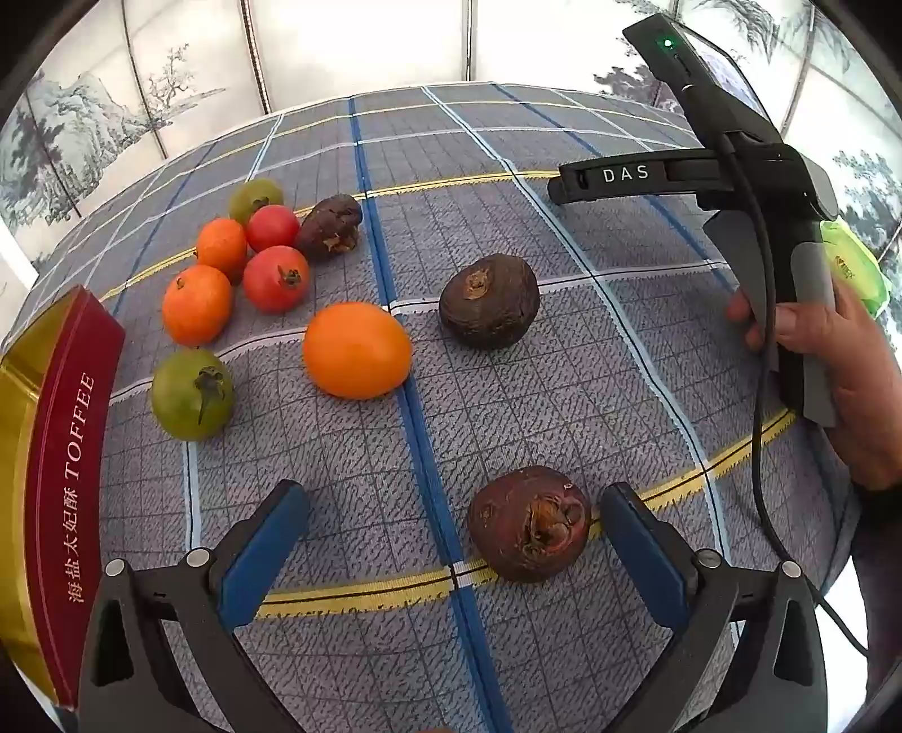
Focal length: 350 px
Q1. 3 in of clearance, enough for the shrivelled dark fruit at 490,304?
A. Yes
B. No
A1. A.

Q2. Please report the distance between the lens and the green tomato at 192,393.
A. 1 in
B. 8 in
C. 4 in
D. 2 in
A2. C.

Q3. What depth would a depth sensor at the camera report for the dark brown wrinkled fruit at 527,520? A rough figure will do.
A3. 3 in

